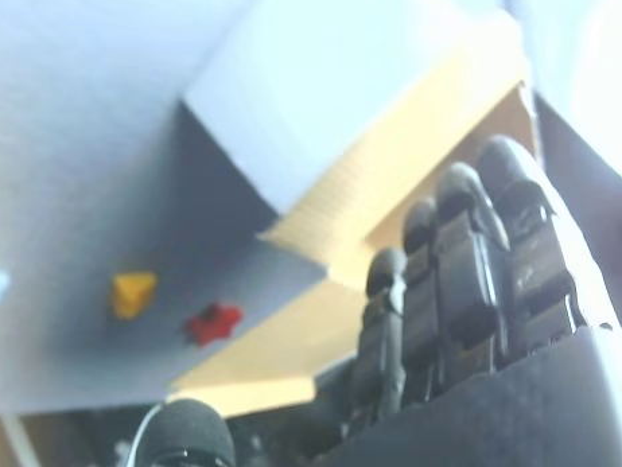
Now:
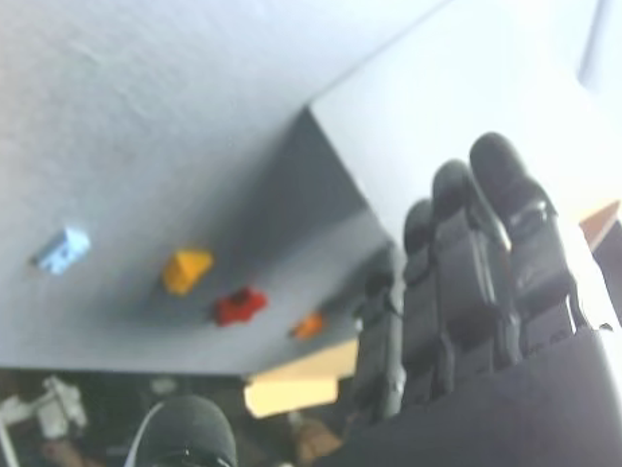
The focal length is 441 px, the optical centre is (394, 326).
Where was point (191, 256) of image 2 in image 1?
[130, 278]
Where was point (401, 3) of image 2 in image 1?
out of view
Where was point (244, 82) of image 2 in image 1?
[101, 87]
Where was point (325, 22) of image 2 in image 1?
[162, 5]
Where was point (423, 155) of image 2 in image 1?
[293, 117]
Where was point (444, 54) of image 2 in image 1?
[302, 8]
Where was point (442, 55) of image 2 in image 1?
[300, 10]
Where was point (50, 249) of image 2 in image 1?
out of view
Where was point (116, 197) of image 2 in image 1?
[19, 230]
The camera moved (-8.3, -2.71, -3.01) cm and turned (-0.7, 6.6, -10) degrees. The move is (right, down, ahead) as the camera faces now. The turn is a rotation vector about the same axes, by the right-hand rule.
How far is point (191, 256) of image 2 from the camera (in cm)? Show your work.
Match in image 1: (130, 278)
Lens distortion: small
Corrected for the turn = (130, 278) rotated by (0.7, -6.6, 10) degrees = (69, 215)
Shift in x = 69 − 191 = -122 px
Pixels from centre = 69 − 394 = -325 px
Depth = (focal length × move right − pixels from centre × move ahead) / shift = (441 × (-8.3) − (-325) × (-3.01)) / (-122) = (-3660.3 − 978.25) / (-122) = -4638.55 / (-122) = 38.0 cm
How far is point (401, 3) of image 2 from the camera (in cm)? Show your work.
Match in image 1: out of view, so can't triangulate
Depth by eye ≈ 27.2 cm
